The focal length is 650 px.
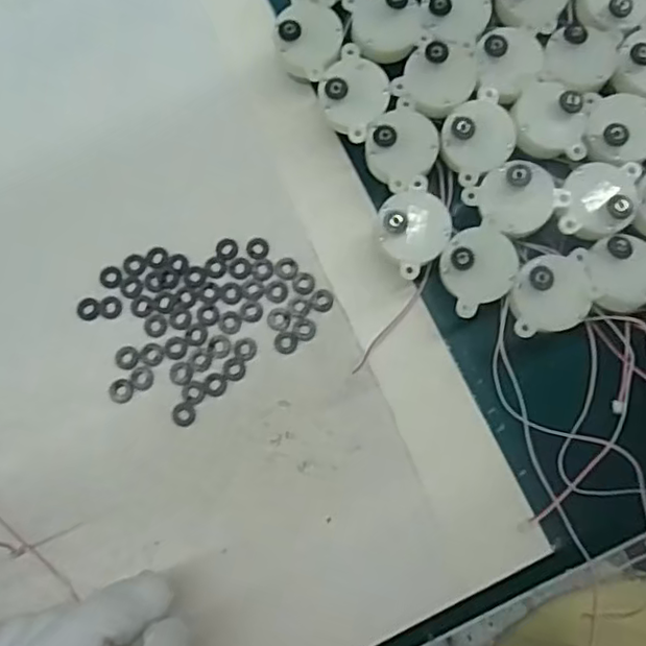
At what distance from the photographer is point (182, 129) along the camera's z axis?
310 millimetres

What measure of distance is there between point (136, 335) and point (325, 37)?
0.533 feet

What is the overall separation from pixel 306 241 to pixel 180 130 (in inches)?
3.29

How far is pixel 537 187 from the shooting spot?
27.9 cm

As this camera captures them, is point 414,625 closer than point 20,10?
Yes

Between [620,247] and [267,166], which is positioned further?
[267,166]

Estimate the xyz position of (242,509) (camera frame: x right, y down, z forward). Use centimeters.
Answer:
(-3.5, 8.0, 28.7)

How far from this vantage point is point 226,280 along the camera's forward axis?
0.300 metres

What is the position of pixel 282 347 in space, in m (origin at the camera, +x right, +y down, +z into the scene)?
(-0.019, 0.010, 0.297)

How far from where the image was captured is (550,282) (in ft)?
0.889

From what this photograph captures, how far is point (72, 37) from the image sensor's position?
0.313 meters

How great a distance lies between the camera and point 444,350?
298mm

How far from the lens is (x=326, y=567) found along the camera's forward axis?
0.286m

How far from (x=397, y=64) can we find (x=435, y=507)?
0.653 feet

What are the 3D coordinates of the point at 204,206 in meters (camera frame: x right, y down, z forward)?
(-0.057, -0.056, 0.304)

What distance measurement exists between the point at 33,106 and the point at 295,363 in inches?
7.12

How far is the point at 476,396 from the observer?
0.296 m

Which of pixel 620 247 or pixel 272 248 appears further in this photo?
pixel 272 248

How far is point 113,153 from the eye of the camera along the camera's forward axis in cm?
31.0

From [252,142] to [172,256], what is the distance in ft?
0.221

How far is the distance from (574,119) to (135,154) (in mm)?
206
